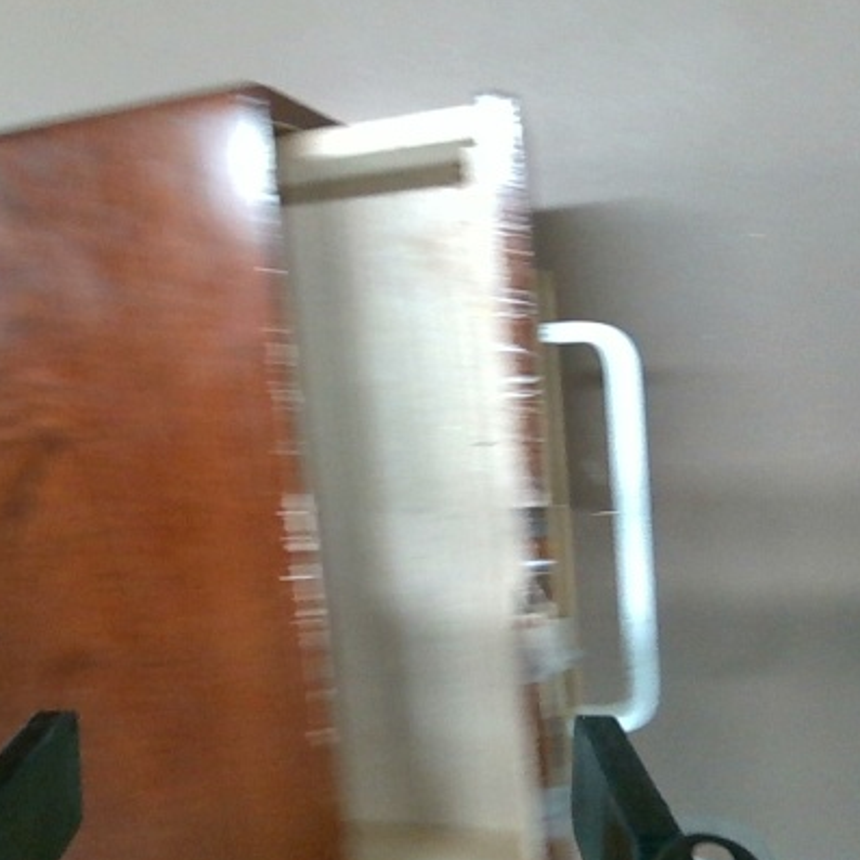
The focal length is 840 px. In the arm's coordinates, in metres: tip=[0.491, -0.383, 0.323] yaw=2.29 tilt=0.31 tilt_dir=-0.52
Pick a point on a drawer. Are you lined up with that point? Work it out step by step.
Drawer: at (410, 538)
Spot straight below the gripper: (489, 486)
Error right in the picture ≈ -0.033 m
Error up in the picture ≈ -0.024 m
Picture right, in the arm's axes = (cos(yaw), sin(yaw)) = (cos(2.29), sin(2.29)) = (-0.659, 0.752)
Picture up, in the arm's axes = (-sin(yaw), cos(yaw)) = (-0.752, -0.659)
Move = error right × picture right + error up × picture up = -0.033 × (-0.659, 0.752) + (-0.024) × (-0.752, -0.659) = (0.040, -0.009) m
Goal = tip + move = (0.491, -0.383) + (0.040, -0.009) = (0.531, -0.392) m
Length of the move = √(0.040² + (-0.009)²) = 0.041 m
Lined up (within 0.02 m)? 0.041 ≥ 0.02, so no
